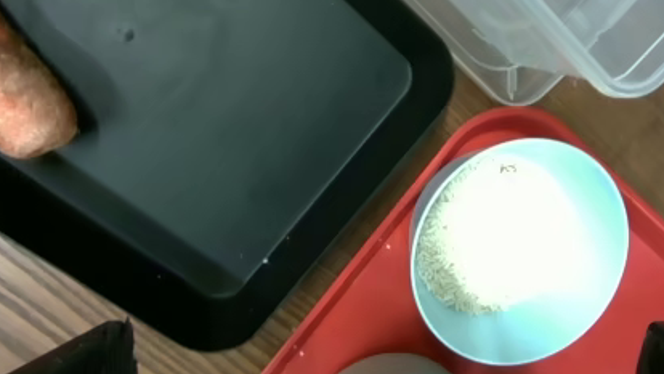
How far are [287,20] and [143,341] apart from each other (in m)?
0.184

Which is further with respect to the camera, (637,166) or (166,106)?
(637,166)

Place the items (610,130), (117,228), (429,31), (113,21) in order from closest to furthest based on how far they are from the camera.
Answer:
(429,31) → (113,21) → (117,228) → (610,130)

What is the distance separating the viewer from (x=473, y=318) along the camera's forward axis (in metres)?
0.300

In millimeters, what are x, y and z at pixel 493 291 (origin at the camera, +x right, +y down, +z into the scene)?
(96, 62, 302)

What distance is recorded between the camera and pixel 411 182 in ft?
0.933

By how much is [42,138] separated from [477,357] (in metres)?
0.232

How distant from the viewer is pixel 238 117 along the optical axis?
0.882 ft

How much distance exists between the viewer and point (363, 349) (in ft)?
1.004

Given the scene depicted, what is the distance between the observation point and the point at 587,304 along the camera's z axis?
27.5 centimetres

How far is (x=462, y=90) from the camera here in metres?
0.279

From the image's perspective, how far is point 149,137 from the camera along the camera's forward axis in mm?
266

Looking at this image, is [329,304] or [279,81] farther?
[329,304]

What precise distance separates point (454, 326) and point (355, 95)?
5.47 inches

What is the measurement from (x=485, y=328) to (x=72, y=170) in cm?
23.3

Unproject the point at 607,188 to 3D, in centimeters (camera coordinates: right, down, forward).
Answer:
(14.4, 0.1, 25.8)

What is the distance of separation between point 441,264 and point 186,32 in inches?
7.12

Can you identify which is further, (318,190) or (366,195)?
(318,190)

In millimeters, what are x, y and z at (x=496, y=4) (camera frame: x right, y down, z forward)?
(83, -92, 250)

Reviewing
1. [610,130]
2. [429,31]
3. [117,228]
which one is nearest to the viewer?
[429,31]

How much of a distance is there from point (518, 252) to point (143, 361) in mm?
217

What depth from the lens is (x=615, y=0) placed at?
0.897 feet

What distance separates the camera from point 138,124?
0.867 ft
